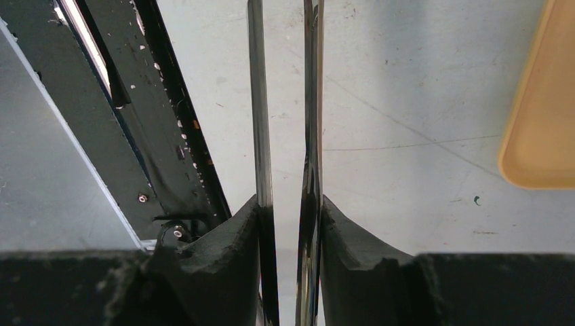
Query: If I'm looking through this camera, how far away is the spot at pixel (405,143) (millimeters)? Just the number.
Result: 254
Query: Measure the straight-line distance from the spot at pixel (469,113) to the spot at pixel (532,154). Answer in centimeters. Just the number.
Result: 6.7
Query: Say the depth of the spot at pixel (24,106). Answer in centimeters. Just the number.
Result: 28.6
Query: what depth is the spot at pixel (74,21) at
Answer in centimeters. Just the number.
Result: 23.3
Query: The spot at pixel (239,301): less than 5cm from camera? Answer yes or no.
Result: no
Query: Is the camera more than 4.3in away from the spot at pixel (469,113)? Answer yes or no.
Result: yes
